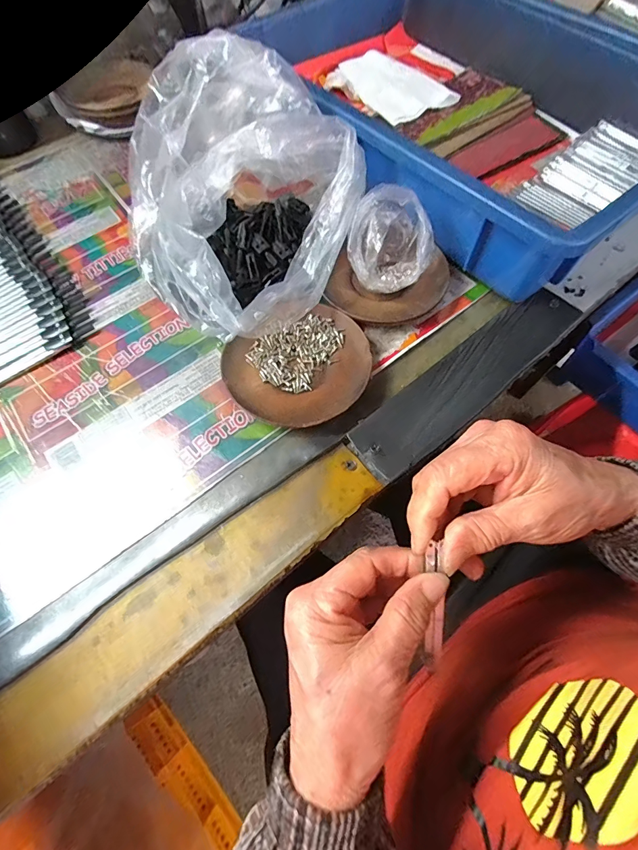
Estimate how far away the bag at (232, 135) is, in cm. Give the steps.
Edge pixels: (223, 31), (224, 343)
Actual size ≈ 26.5 cm
Size in pixels = √((224 − 223)² + (343 − 31)²) = 312 px
Focal length ≈ 380 px
Depth = focal length × actual size ÷ size in pixels = 380 × 26.5 ÷ 312 = 32.3 cm
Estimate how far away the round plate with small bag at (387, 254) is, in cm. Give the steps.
Edge pixels: (387, 184), (387, 325)
Actual size ≈ 11.9 cm
Size in pixels = 325 − 184 = 141 px
Depth = focal length × actual size ÷ size in pixels = 380 × 11.9 ÷ 141 = 32.1 cm
